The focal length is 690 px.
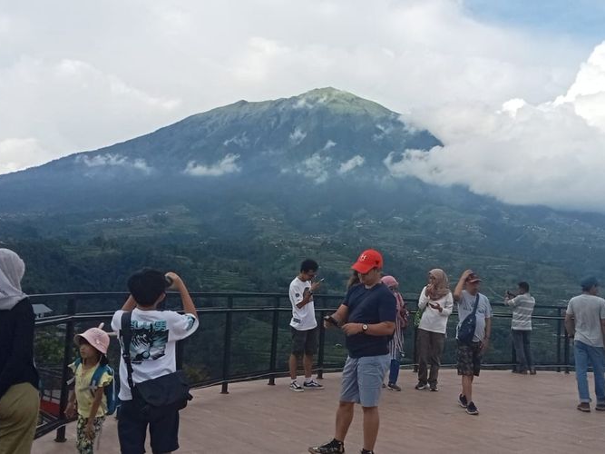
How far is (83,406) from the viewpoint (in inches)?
184

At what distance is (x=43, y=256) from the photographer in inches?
1566

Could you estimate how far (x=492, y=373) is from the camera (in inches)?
449

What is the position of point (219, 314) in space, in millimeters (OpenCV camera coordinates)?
(-956, 1015, 7979)

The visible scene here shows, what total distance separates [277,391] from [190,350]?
1486mm

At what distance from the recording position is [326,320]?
5.56 metres

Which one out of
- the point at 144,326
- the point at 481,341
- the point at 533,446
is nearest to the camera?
the point at 144,326

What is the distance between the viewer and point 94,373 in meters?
4.63

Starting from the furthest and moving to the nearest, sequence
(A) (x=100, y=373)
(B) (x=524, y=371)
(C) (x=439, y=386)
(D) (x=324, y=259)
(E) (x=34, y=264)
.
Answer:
1. (D) (x=324, y=259)
2. (E) (x=34, y=264)
3. (B) (x=524, y=371)
4. (C) (x=439, y=386)
5. (A) (x=100, y=373)

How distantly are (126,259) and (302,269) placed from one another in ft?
130

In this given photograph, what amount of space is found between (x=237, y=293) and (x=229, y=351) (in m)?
0.71

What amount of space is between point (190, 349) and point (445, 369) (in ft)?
18.3

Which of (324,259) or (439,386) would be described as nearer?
(439,386)

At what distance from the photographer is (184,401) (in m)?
3.91

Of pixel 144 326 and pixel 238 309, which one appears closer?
pixel 144 326

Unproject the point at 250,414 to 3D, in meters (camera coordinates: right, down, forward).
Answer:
(-0.53, 1.93, 7.07)

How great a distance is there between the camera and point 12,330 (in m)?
3.55

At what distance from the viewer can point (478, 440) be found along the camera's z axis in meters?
6.39

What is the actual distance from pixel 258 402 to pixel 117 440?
7.26 feet

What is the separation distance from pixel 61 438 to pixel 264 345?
356 cm

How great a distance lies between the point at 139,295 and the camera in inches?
152

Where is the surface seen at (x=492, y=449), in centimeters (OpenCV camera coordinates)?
(169, 198, 607)

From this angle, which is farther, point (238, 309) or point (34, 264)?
point (34, 264)
